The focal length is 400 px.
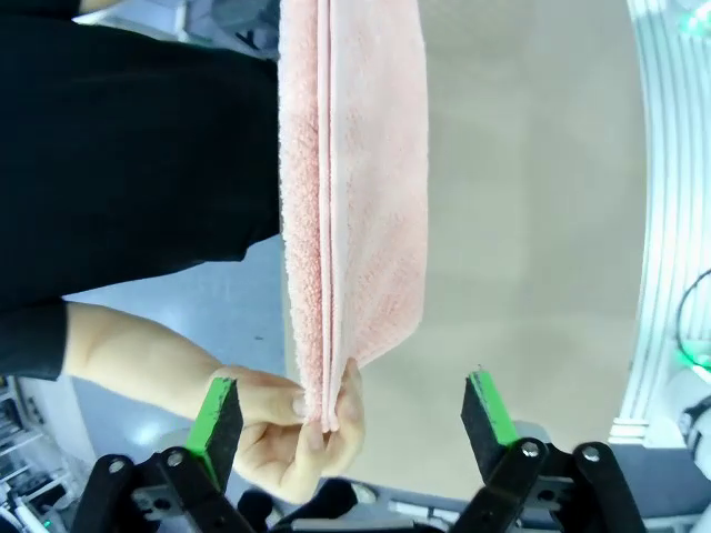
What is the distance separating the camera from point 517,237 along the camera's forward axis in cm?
55.5

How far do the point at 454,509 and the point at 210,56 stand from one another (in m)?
1.921

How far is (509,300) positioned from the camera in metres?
0.575

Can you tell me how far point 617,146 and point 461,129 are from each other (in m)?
0.236

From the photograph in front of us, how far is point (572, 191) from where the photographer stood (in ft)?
1.683

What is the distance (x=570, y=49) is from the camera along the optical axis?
0.470 m

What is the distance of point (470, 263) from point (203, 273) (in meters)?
1.627

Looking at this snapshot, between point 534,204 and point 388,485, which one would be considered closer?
point 534,204

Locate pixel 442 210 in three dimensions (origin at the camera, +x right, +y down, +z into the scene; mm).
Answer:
(132, -94, 590)

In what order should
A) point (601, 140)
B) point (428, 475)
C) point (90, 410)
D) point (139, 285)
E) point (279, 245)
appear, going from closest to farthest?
point (601, 140) < point (428, 475) < point (279, 245) < point (139, 285) < point (90, 410)

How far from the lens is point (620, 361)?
0.521m

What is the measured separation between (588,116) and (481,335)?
14.62 inches

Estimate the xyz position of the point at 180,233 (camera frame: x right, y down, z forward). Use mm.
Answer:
(-259, -59, 562)

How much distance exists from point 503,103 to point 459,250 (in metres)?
0.231

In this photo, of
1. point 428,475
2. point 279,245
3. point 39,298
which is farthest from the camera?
point 279,245

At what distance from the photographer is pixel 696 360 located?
567 mm

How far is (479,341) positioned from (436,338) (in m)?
0.070

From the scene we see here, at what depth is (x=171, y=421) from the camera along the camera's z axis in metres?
2.269

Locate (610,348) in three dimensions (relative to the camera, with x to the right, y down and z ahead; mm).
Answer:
(393, 115, 526)

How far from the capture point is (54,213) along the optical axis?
37.4 centimetres

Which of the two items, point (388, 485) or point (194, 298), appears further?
point (194, 298)

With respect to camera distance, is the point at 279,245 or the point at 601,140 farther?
the point at 279,245

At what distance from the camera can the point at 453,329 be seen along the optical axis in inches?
24.21
